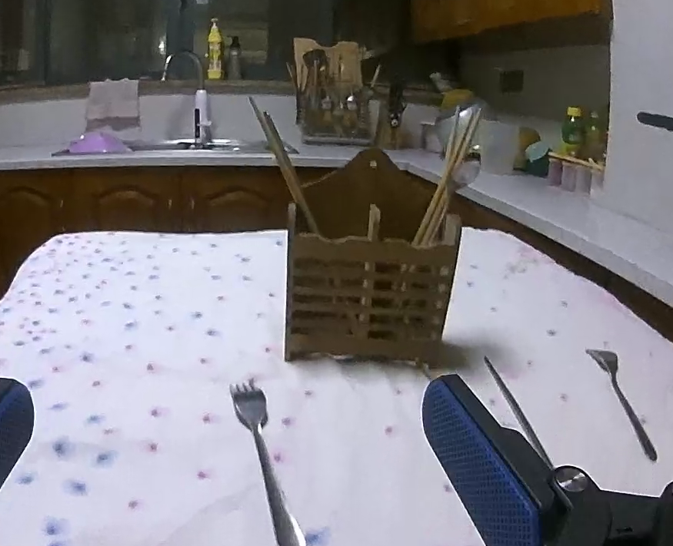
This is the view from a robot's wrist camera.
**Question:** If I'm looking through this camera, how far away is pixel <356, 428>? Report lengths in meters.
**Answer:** Depth: 0.340 m.

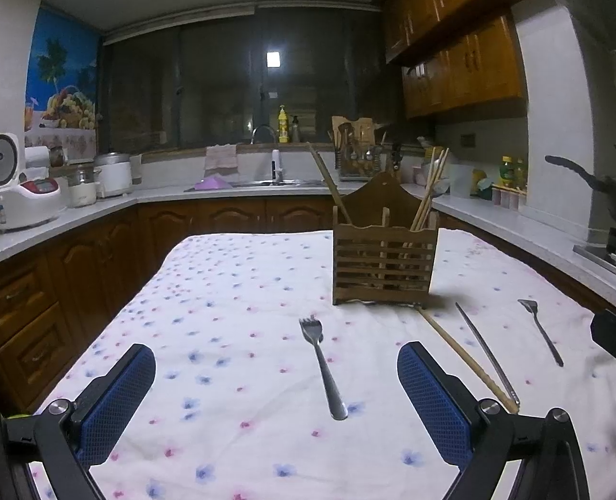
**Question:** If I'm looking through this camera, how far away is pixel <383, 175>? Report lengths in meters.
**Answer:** Depth: 0.426 m.

